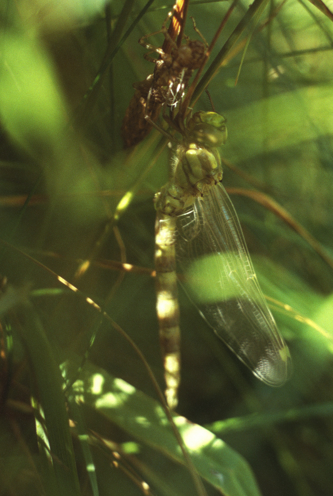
length (the dragonfly seen at <211, 262>): 7 cm.
lens-to-dragonfly seen at <211, 262> distance: 10 cm.
